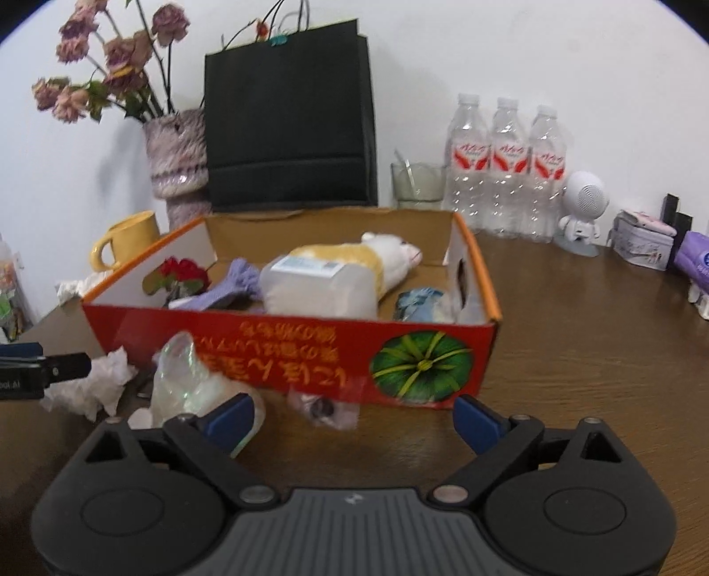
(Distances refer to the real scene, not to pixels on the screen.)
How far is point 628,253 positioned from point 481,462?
0.577 metres

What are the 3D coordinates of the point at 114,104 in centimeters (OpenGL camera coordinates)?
(-41.6, 37.0, -36.0)

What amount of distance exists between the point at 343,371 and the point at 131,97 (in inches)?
23.45

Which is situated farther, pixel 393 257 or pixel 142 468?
pixel 393 257

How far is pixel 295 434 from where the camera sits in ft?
0.650

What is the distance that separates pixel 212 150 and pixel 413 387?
0.461m

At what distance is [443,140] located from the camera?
0.465 metres

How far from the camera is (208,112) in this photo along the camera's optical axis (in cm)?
39.7

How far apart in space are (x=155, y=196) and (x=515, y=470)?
623 millimetres

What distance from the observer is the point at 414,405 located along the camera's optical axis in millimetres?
207

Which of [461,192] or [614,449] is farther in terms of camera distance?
[461,192]

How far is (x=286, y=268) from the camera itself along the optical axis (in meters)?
0.246

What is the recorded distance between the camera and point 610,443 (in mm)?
65

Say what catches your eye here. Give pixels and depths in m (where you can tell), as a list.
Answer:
- red cardboard box (284, 341): 0.193 m
- iridescent clear bag (191, 381)

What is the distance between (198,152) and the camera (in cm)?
45.7

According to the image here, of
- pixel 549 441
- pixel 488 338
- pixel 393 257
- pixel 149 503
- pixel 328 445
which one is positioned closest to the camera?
pixel 149 503

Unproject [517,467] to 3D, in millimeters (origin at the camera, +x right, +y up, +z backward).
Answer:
(39, -36, -67)

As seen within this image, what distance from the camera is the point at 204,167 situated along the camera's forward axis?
1.571 ft
